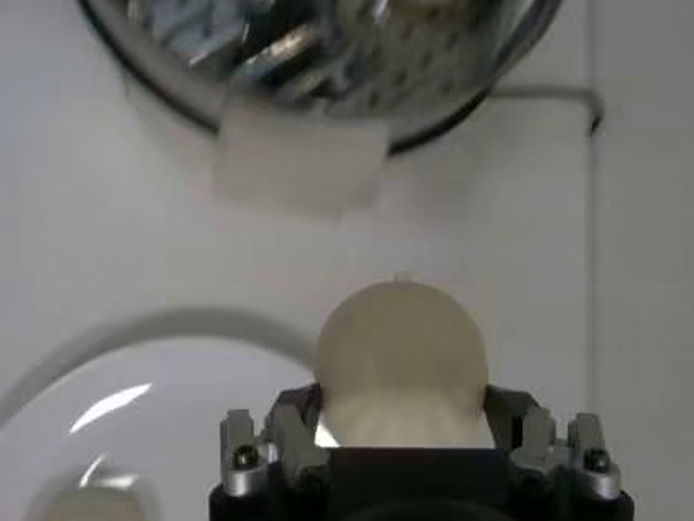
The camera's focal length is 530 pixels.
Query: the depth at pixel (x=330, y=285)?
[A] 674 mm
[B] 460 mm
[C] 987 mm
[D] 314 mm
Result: B
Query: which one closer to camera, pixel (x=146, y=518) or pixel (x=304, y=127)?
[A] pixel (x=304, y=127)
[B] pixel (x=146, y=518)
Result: A
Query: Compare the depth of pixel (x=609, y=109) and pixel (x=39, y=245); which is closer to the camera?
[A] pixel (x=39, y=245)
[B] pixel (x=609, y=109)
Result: A
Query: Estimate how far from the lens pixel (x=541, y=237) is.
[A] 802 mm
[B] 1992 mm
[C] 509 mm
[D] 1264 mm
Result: C
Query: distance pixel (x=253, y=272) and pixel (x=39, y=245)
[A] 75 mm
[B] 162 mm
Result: B
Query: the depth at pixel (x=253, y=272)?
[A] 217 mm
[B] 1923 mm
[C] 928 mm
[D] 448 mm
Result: D
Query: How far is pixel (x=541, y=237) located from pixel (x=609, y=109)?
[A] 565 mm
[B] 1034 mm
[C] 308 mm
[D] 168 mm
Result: D
